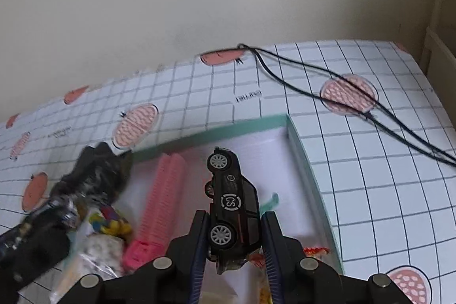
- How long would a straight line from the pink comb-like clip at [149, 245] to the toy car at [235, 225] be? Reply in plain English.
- The distance separating the pink comb-like clip at [149, 245] and the toy car at [235, 225] is roughly 9.4 centimeters.
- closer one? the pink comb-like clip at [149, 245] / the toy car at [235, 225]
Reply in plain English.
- Weighing the pink comb-like clip at [149, 245] against the toy car at [235, 225] for camera distance, the nearer is the toy car.
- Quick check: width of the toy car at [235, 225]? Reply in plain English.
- The toy car at [235, 225] is approximately 2.5 centimeters in width.
